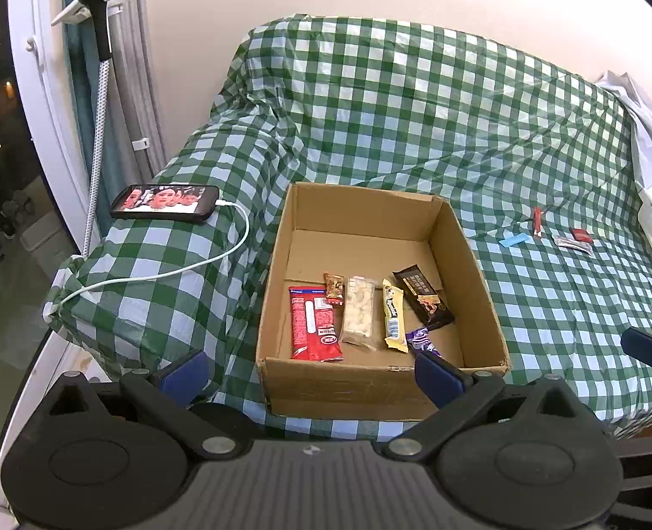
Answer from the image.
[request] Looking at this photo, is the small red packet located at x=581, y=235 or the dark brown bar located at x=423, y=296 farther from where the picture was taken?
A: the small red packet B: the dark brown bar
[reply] A: the small red packet
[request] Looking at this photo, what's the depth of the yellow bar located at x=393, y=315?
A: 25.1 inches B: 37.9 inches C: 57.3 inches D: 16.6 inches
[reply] D: 16.6 inches
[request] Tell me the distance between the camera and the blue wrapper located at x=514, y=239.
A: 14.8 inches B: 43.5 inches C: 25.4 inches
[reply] C: 25.4 inches
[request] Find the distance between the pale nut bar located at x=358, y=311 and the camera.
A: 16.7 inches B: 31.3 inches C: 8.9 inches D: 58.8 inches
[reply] A: 16.7 inches
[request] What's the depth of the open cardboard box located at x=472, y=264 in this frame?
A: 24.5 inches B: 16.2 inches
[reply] B: 16.2 inches
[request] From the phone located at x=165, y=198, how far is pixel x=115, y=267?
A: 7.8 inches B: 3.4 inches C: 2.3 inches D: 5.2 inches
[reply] D: 5.2 inches
